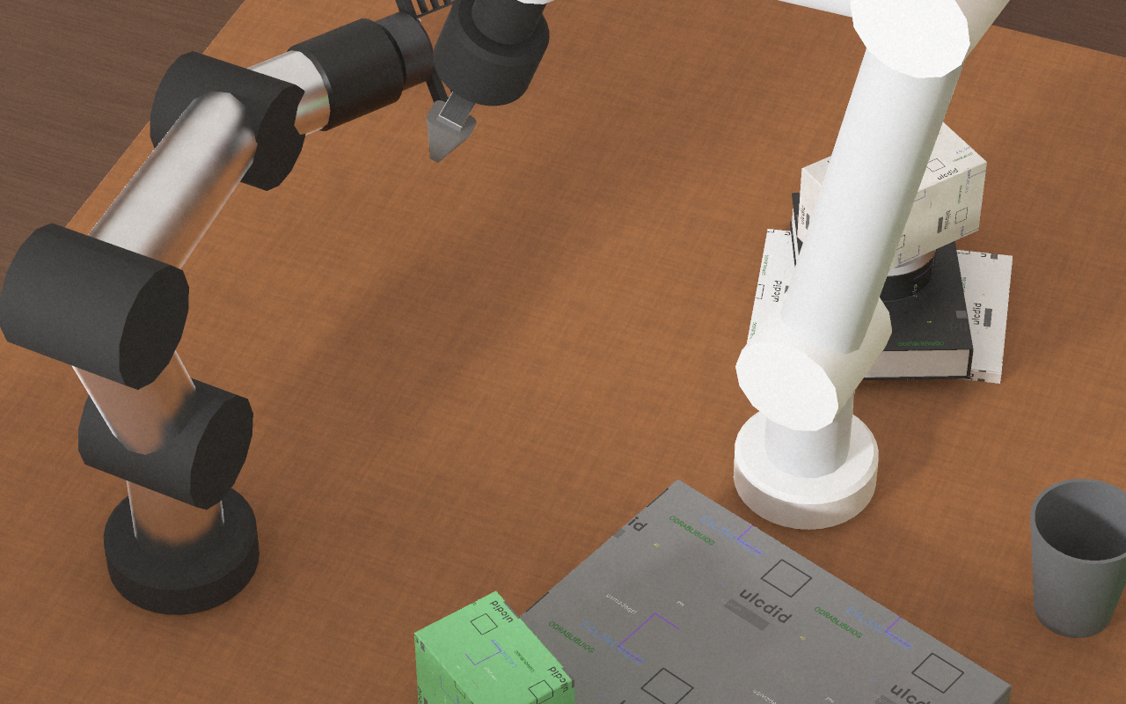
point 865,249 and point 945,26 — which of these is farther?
point 865,249

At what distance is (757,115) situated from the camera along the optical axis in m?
2.543

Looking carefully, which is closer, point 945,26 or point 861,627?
point 945,26

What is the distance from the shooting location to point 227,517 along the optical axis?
217.2cm

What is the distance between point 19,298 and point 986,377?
77.9 centimetres

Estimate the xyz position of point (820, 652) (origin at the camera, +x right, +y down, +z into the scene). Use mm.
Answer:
(175, 204, 2051)

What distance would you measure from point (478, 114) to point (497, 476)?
418 mm

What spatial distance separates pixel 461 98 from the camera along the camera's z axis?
83.57 inches

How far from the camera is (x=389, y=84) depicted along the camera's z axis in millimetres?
2331

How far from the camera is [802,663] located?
2.045 metres

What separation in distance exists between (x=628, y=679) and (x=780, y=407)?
0.235 meters

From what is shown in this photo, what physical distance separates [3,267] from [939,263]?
4.300 ft

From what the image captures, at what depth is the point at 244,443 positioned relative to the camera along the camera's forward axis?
2.108m

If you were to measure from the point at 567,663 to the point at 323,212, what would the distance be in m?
0.561

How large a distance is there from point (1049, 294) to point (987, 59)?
294 mm

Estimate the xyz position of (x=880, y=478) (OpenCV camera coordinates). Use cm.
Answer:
(23.5, 9.4, 224.4)

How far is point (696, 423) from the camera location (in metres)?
2.285

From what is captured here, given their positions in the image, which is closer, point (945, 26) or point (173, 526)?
point (945, 26)

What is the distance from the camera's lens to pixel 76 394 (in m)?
2.310

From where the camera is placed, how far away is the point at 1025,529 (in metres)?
2.207

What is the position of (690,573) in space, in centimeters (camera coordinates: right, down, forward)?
(8.8, 15.4, 210.3)
